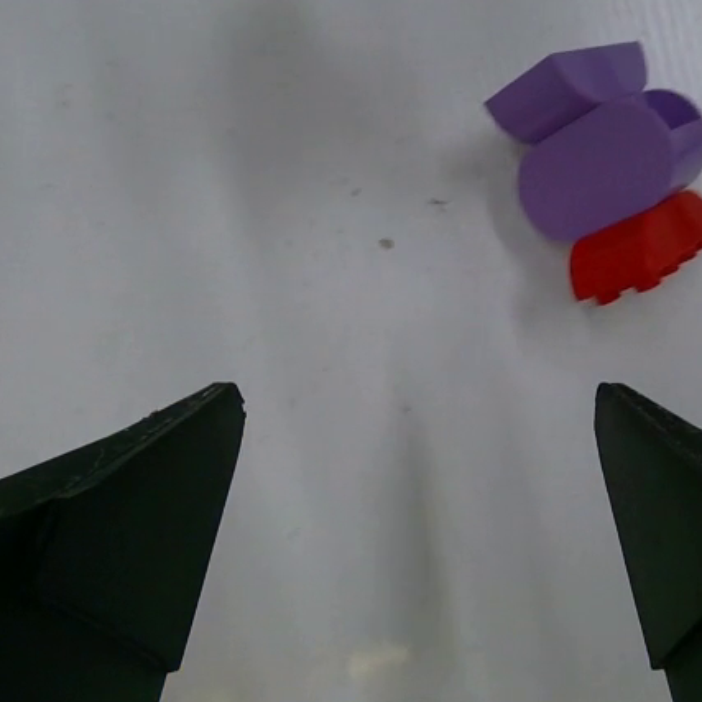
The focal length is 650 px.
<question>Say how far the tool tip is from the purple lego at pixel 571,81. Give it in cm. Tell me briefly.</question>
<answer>The purple lego at pixel 571,81 lies roughly 12.0 cm from the fingertips.</answer>
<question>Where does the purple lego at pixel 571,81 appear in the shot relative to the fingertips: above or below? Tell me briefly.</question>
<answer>The purple lego at pixel 571,81 appears above the fingertips in the shot.</answer>
